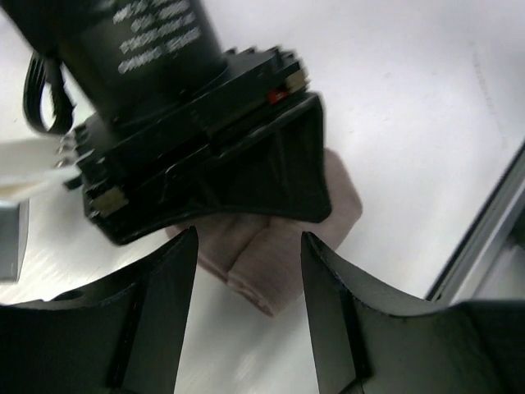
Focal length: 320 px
Looking down the gripper's axis, the fingertips are behind the taupe sock at x=250, y=250 by 14mm.
